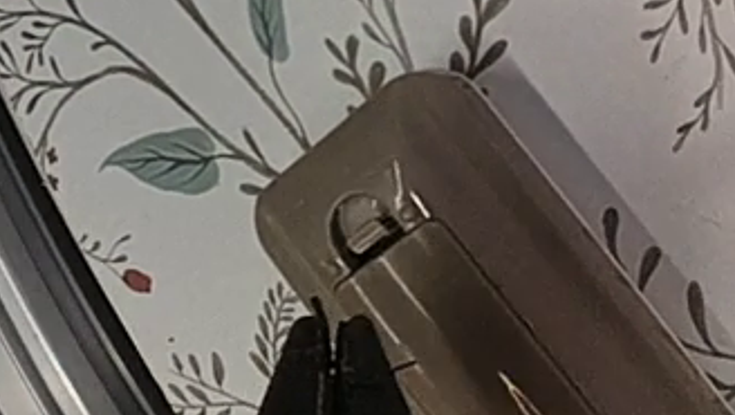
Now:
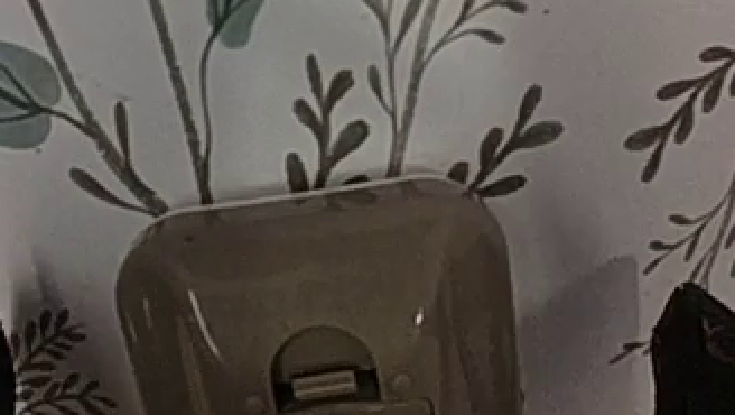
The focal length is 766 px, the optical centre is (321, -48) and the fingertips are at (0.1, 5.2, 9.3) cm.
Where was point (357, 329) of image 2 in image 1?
[363, 188]
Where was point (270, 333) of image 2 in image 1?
[321, 220]
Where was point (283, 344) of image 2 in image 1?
[331, 223]
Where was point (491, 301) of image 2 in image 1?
[462, 131]
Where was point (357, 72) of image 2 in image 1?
[357, 33]
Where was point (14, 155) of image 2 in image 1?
[209, 196]
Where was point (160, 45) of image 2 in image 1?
[247, 83]
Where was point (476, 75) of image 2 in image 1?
out of view
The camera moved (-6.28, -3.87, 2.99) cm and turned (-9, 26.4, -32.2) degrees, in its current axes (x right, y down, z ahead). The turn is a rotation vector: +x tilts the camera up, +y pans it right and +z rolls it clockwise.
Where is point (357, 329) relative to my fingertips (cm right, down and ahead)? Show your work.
Same point in image 1: (363, 188)
Lens distortion: noticeable, but triangulation still works here
Corrected for the turn = (363, 188) rotated by (9, -26.4, 32.2) degrees = (-100, -33)
Disparity in x = -100 - 357 = -457 px
Pixels from centre = -100 - 321 = -421 px
Depth = (focal length * move right - pixels from centre * move ahead) / disparity = (766 * (-6.28) - (-421) * 2.99) / (-457) = (-4810.48 - (-1258.79)) / (-457) = -3551.69 / (-457) = 7.8 cm
Right of the camera: about 0.4 cm
Down from the camera: about 4.2 cm
Offset = (right, down, depth) - fingertips = (0.4, 4.2, 7.8) - (0.1, 5.2, 9.3) = (0.3, -1.0, -1.5) cm
Between the fingers? maybe
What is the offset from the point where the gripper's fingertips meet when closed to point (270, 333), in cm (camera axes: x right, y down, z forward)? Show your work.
Same point in image 1: (321, 220)
Lens distortion: noticeable, but triangulation still works here
Corrected for the turn = (321, 220) rotated by (9, -26.4, 32.2) degrees = (-166, -25)
Disparity in x = -166 - 270 = -436 px
Pixels from centre = -166 - 321 = -487 px
Depth = (focal length * move right - pixels from centre * move ahead) / disparity = (766 * (-6.28) - (-487) * 2.99) / (-436) = (-4810.48 - (-1456.13)) / (-436) = -3354.35 / (-436) = 7.7 cm
Right of the camera: about -0.6 cm
Down from the camera: about 4.2 cm
Offset = (right, down, depth) - fingertips = (-0.6, 4.2, 7.7) - (0.1, 5.2, 9.3) = (-0.7, -1.0, -1.6) cm
Between the fingers? maybe
